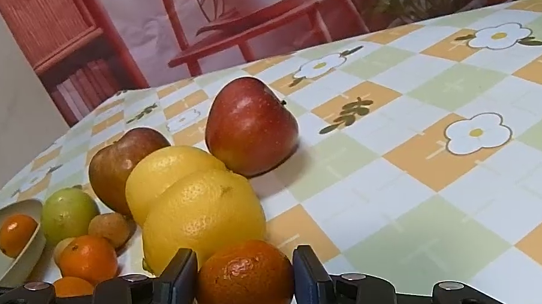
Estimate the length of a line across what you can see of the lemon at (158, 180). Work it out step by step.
True size: about 5.7 cm
Opposite edges: (127, 202), (203, 150)
Size in pixels = sqrt((203 - 127)^2 + (202 - 150)^2) = 92 px
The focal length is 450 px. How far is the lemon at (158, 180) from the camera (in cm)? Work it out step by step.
Depth = focal length * true size / size in pixels = 450 * 5.7 / 92 = 27.9 cm
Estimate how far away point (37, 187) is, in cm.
52.7
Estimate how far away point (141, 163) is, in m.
0.272
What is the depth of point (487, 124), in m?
0.230
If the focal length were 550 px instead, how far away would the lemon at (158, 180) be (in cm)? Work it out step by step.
Depth = focal length * true size / size in pixels = 550 * 5.7 / 92 = 34.1 cm
